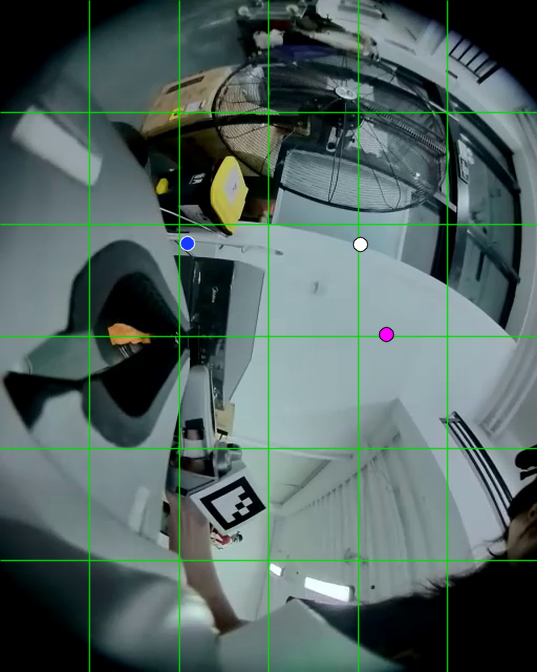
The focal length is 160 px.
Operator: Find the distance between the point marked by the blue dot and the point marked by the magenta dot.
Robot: 159.9 centimetres
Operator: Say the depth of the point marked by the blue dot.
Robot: 88.1 centimetres
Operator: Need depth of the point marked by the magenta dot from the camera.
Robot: 106.8 centimetres
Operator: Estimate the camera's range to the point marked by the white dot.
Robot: 113.1 centimetres
